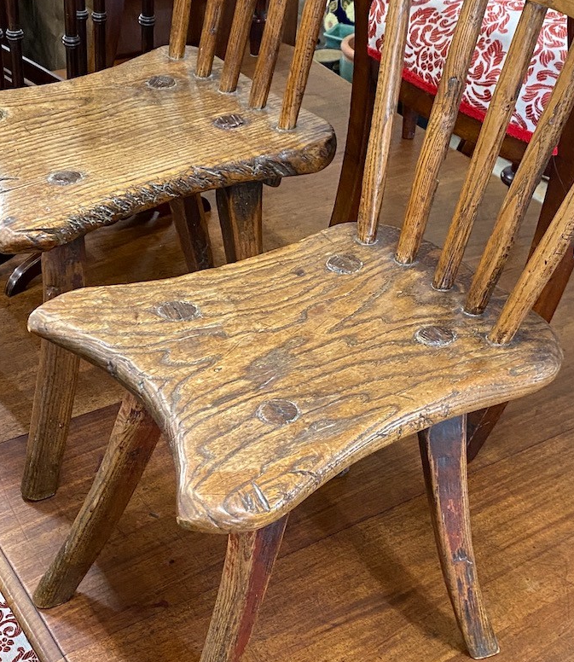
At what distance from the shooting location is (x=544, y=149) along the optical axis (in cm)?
101

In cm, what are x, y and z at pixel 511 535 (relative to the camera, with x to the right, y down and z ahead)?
(28, 25, 128)

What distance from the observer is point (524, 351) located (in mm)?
1062

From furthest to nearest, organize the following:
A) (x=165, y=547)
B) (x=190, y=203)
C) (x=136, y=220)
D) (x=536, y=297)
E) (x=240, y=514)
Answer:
(x=136, y=220) → (x=190, y=203) → (x=165, y=547) → (x=536, y=297) → (x=240, y=514)

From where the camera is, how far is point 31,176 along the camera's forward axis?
1.24 metres

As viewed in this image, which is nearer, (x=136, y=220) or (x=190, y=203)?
(x=190, y=203)

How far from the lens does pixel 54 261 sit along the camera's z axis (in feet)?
4.04

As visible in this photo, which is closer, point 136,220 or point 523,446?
point 523,446

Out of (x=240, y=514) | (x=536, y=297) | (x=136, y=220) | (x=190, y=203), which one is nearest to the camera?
(x=240, y=514)

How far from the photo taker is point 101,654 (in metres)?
1.09

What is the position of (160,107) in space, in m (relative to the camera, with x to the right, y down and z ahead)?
(-0.17, -0.31, 1.42)

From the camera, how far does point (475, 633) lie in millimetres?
1108

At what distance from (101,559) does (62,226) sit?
38 centimetres

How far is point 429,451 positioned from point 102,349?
0.33m

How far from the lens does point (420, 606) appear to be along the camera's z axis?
1.18 metres

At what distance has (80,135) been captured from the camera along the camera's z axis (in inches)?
52.9

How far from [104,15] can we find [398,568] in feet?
3.48

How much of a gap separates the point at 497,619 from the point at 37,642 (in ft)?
1.64

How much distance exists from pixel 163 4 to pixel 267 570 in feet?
6.11

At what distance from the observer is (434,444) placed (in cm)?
103

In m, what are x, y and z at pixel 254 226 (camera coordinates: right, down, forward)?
(-0.04, -0.14, 1.39)

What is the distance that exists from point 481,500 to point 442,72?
0.55 meters
